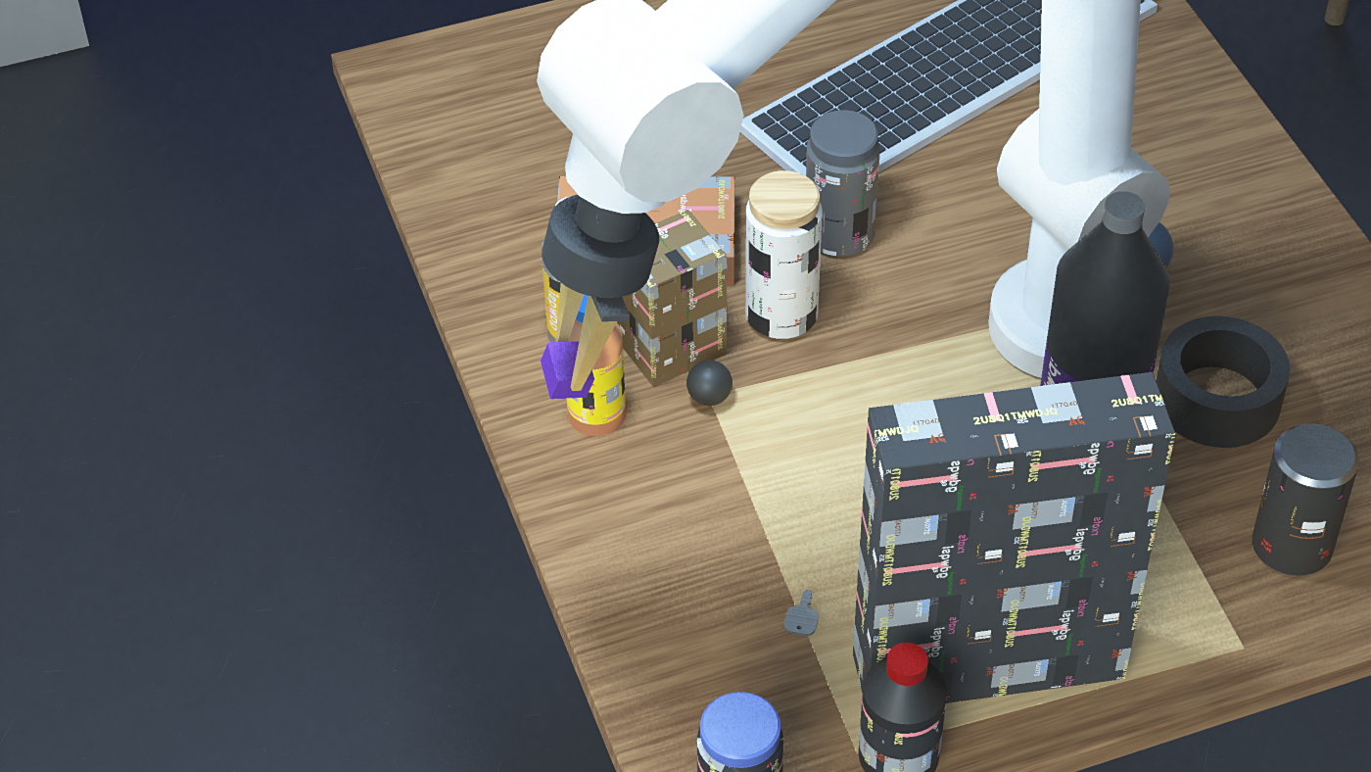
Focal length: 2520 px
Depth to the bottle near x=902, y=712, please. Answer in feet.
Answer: around 6.1 feet
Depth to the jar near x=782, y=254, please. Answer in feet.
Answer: around 7.1 feet
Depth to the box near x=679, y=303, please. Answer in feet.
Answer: around 7.0 feet
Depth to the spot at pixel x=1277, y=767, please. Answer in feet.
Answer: around 9.3 feet
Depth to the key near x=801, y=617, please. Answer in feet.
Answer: around 6.7 feet
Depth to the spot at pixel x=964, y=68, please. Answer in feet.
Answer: around 8.1 feet
